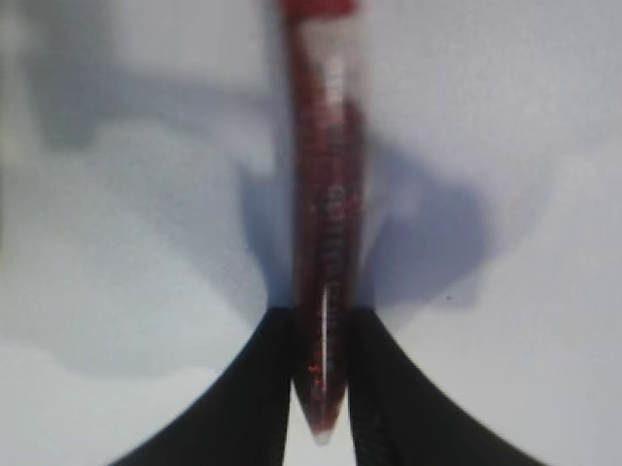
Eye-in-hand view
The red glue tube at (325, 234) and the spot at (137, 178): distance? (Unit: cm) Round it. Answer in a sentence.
The real-world distance between the red glue tube at (325, 234) and the spot at (137, 178) is approximately 4 cm.
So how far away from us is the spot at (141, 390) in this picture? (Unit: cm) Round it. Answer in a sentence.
Looking through the camera, the spot at (141, 390) is about 13 cm away.
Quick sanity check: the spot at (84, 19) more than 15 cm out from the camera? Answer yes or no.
no
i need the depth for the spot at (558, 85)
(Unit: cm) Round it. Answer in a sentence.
The spot at (558, 85) has a depth from the camera of 10 cm.
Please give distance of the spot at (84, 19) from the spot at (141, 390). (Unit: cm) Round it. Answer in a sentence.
The distance separating the spot at (84, 19) and the spot at (141, 390) is roughly 9 cm.
